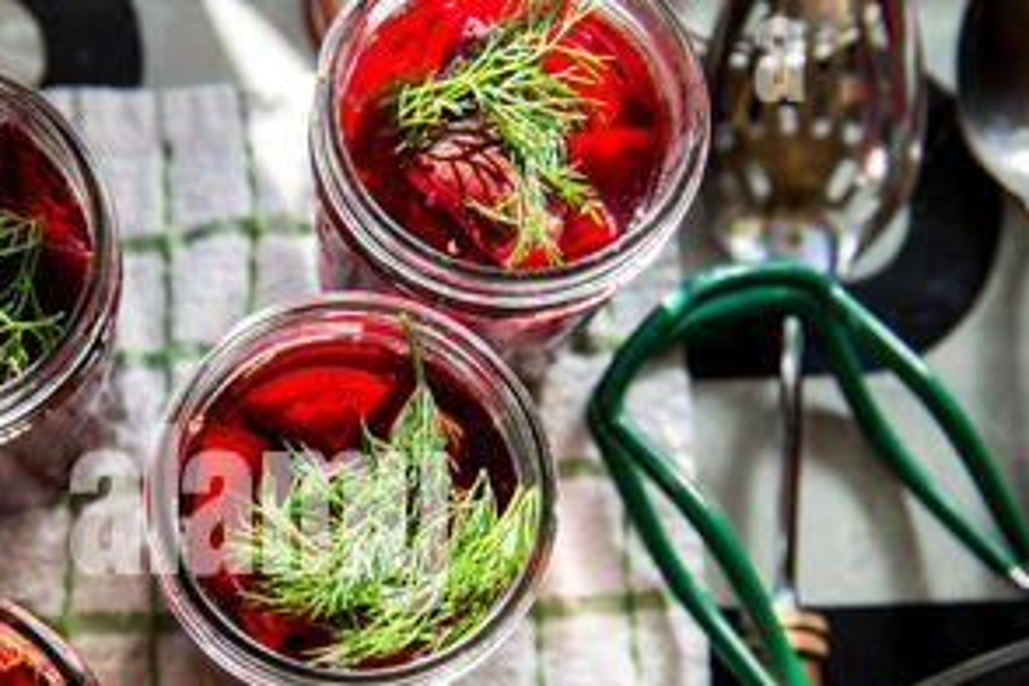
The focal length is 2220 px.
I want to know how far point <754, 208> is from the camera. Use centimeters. 52.8 centimeters
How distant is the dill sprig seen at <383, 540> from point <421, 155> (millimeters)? 81 millimeters
